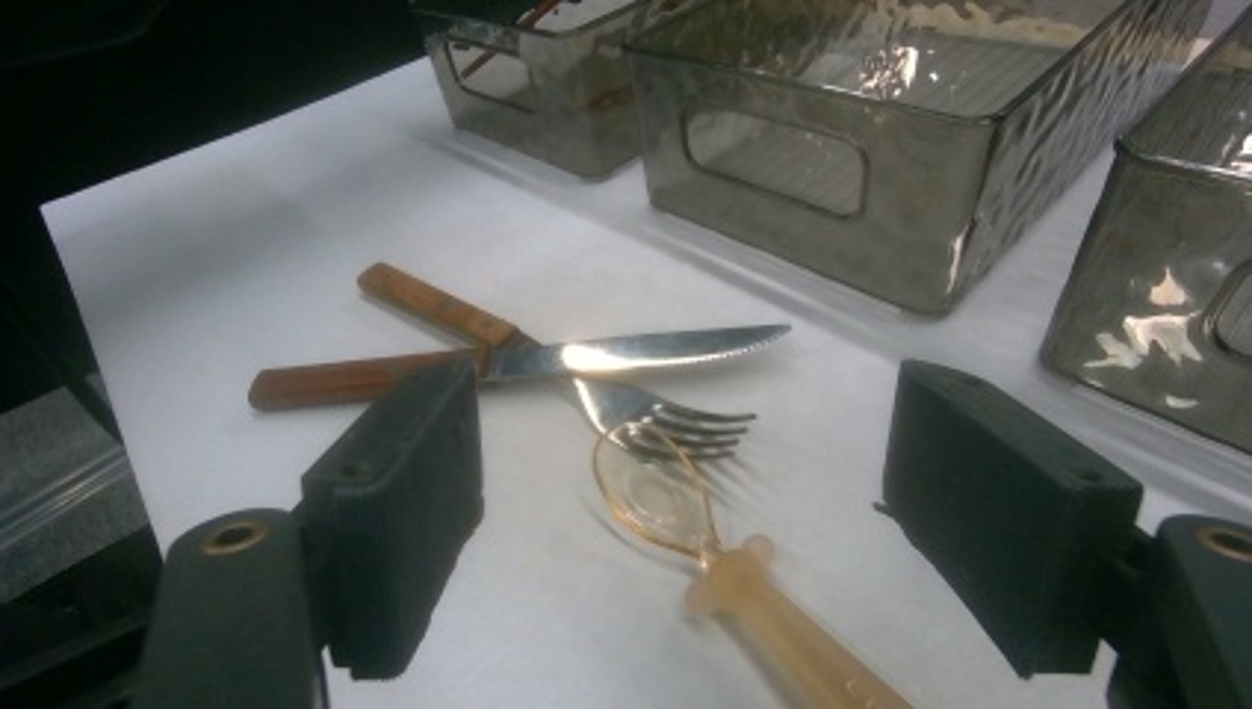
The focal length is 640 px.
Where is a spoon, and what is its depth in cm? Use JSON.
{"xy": [654, 488], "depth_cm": 19.9}
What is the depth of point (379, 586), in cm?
6.7
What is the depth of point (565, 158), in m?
0.346
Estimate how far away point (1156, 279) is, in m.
0.167
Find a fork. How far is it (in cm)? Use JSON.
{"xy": [707, 432], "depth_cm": 20.8}
